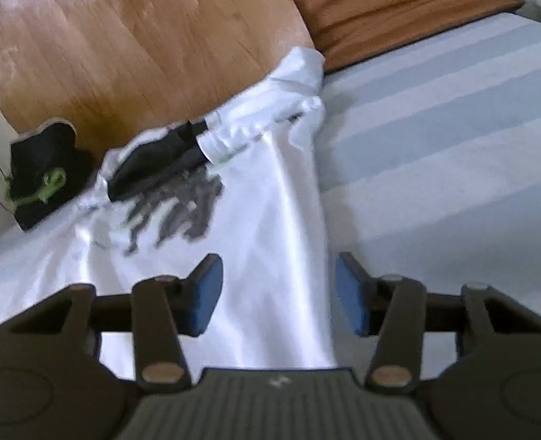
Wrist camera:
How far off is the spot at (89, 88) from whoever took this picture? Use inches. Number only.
28.9
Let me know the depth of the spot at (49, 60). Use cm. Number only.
69.8
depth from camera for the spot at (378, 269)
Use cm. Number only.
20.3
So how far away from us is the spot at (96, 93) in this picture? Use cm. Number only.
74.1
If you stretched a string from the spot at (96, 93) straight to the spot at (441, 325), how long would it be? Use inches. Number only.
32.7
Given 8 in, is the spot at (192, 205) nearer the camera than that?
no
